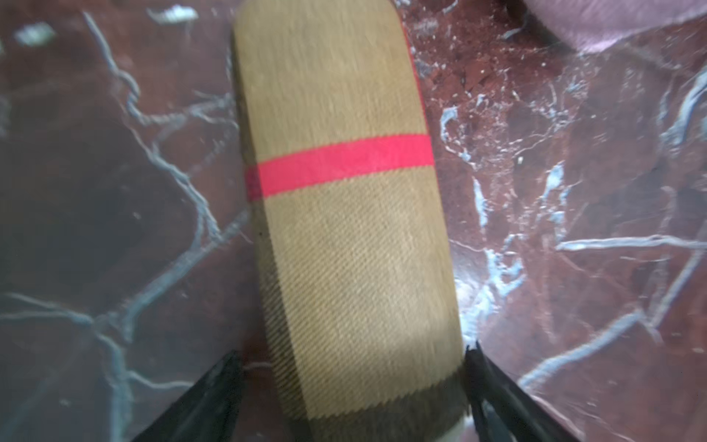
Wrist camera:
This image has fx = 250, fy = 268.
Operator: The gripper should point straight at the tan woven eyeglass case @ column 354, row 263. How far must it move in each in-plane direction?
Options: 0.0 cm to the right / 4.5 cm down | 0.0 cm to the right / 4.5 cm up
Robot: 0.0 cm to the right / 4.5 cm up
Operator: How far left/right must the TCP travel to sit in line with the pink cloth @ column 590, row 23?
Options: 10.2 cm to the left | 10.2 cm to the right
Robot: 10.2 cm to the right
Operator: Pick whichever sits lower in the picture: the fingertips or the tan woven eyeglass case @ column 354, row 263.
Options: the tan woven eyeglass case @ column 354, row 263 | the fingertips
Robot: the fingertips
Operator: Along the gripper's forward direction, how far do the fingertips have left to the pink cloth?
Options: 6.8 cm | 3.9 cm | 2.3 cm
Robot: 6.8 cm
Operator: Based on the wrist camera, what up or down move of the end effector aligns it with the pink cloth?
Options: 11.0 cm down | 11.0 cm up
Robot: 11.0 cm up
